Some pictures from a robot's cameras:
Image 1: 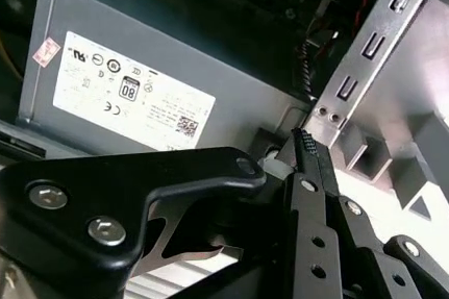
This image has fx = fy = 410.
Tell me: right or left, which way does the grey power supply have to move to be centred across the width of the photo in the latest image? right
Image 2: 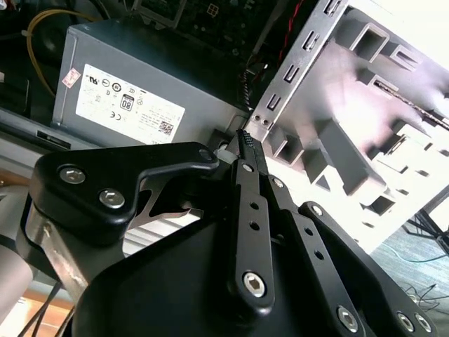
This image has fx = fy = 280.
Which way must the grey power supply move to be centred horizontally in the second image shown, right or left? right
